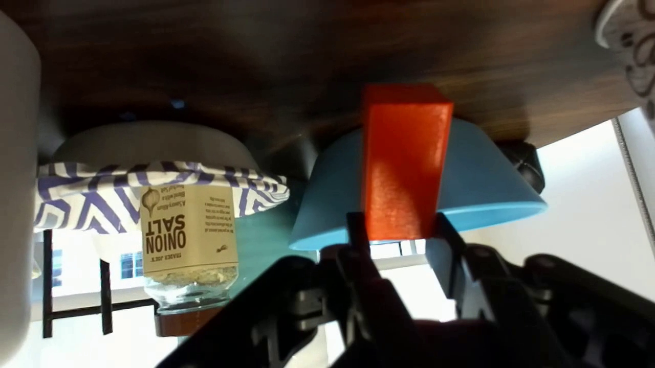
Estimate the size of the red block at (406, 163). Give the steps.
Physical size ~ 6.5 cm
Edges: (406, 239), (408, 84)
Apparent size = sqrt((408 - 406)**2 + (239 - 84)**2) = 155 px
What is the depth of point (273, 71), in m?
0.161
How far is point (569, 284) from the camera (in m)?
0.109
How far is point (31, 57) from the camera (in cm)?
12.9
